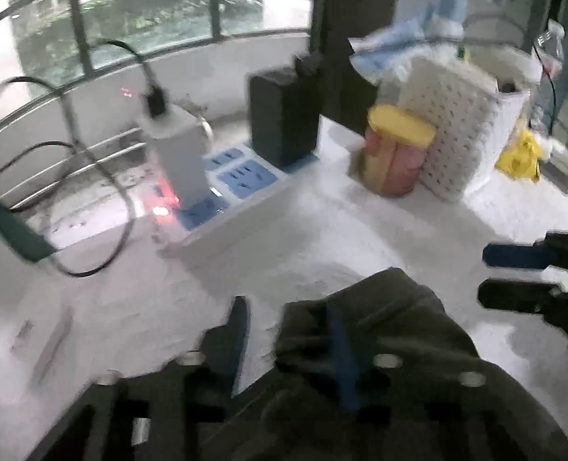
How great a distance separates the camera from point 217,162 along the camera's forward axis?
20.9 cm

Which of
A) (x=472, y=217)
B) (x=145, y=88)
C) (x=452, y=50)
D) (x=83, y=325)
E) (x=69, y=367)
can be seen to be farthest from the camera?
(x=145, y=88)

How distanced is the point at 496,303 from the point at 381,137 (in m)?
0.142

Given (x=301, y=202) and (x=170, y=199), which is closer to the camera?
(x=170, y=199)

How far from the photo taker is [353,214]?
21.5 cm

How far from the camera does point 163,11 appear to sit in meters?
1.143

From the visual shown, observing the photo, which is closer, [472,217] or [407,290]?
[407,290]

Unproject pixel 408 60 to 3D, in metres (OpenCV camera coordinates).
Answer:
(0.100, -0.139, 0.185)

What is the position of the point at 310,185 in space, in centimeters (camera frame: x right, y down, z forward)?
(2.1, -3.5, 21.7)

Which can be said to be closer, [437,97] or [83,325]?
[83,325]

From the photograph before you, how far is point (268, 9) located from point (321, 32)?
213.1 centimetres

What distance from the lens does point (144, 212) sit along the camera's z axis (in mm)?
209

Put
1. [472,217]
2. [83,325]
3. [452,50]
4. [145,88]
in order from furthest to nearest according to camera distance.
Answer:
1. [145,88]
2. [472,217]
3. [452,50]
4. [83,325]

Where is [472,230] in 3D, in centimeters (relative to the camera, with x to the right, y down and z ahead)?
(16.2, 0.0, 20.7)

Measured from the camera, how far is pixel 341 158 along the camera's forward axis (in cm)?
22.6

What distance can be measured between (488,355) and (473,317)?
0.030 meters

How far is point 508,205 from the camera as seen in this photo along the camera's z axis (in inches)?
8.98

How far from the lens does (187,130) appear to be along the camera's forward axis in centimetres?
14.8

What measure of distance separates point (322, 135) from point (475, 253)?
16.6 centimetres

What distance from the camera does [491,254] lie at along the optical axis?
6.49 inches

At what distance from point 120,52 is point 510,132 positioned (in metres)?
1.740

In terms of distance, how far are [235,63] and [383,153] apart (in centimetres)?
142.0

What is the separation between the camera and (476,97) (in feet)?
0.511
